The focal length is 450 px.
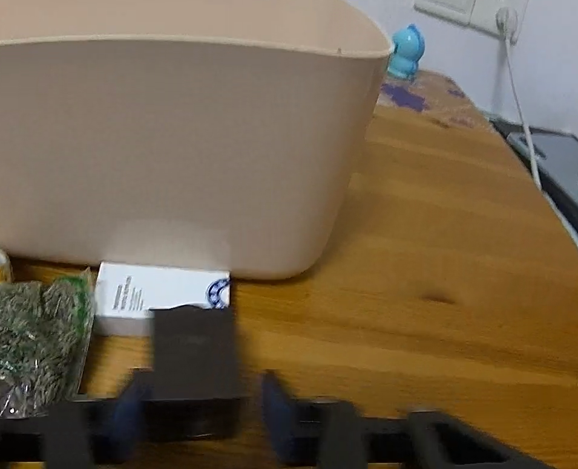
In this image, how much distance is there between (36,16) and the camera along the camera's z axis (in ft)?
0.924

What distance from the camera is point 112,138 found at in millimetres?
149

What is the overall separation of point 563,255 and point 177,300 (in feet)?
0.928

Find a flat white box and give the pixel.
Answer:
(162, 295)

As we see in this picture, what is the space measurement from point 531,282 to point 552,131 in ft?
1.689

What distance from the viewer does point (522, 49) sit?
1.923ft

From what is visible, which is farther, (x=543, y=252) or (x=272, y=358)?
(x=543, y=252)

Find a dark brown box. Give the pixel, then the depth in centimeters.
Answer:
[195, 359], 13.3 centimeters

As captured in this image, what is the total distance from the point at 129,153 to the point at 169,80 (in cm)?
3.3

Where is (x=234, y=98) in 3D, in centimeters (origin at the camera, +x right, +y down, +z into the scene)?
(-1.7, -4.5, 14.4)

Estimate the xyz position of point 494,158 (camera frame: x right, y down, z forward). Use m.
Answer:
(0.202, -0.076, 0.406)

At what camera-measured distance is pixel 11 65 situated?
0.124 metres

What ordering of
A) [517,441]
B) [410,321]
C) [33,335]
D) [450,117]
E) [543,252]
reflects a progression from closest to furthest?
[33,335] < [517,441] < [410,321] < [543,252] < [450,117]

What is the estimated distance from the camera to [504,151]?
42.9 cm

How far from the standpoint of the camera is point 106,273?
0.613 ft

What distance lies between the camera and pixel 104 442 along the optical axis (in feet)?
0.268

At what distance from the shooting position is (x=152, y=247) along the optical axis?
0.615 feet

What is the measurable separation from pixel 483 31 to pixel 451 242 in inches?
18.35

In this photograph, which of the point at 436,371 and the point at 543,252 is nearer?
the point at 436,371
